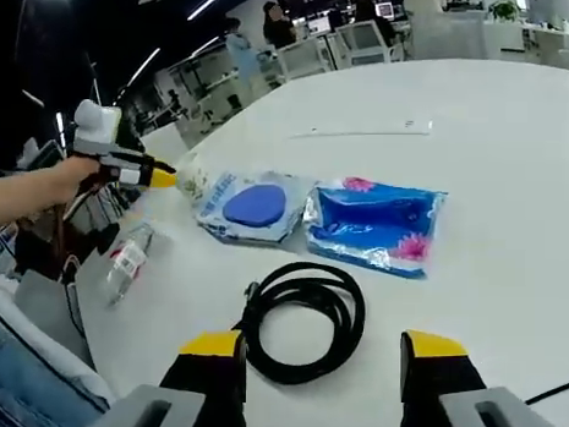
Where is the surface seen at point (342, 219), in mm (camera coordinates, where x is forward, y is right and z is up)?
(268, 61, -6)

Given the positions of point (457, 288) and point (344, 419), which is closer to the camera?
point (344, 419)

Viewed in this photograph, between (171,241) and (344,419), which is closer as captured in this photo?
(344,419)

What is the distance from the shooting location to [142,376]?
8.86 inches

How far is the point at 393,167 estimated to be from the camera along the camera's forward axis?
0.318m

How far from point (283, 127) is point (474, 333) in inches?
22.35

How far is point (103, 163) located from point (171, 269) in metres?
0.187

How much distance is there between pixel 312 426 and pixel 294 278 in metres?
0.144

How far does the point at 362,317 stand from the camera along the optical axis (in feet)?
0.557

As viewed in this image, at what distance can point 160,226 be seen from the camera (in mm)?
484

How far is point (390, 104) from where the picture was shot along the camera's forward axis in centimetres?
47.6

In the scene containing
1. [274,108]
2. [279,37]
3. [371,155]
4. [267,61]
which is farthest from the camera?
[267,61]

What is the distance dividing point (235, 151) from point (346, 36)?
2405mm

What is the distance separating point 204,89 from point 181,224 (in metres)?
5.266

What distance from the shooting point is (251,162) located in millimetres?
517

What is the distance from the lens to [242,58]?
2.983 m

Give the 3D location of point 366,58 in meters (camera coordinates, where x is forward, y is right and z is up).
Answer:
(2.191, 0.785, 1.603)

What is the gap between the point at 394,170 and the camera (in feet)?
1.018

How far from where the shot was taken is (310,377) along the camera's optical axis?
0.159 metres

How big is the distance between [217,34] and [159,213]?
5.304 metres

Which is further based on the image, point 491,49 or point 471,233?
point 491,49

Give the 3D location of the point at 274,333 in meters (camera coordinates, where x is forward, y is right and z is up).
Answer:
(0.212, -0.011, -0.106)

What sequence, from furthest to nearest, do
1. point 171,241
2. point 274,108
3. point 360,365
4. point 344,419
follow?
point 274,108 > point 171,241 > point 360,365 > point 344,419
